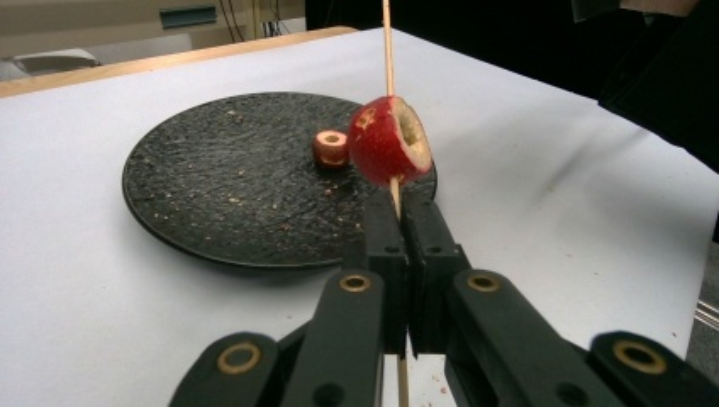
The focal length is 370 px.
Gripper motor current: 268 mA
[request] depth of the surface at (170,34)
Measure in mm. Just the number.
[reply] 1259
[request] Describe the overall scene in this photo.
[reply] A black robot gripper holds a thin wooden stick with a red, hollowed-out piece of food on it. Behind it, a dark round plate with another small reddish piece and some crumbs rests on a white surface. Part of a room is visible in the background.
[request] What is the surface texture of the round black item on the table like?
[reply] Rough and bumpy, like slate
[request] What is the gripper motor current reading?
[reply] 268 mA
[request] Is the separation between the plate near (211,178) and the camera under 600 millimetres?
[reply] yes
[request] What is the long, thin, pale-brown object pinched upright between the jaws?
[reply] A wooden skewer
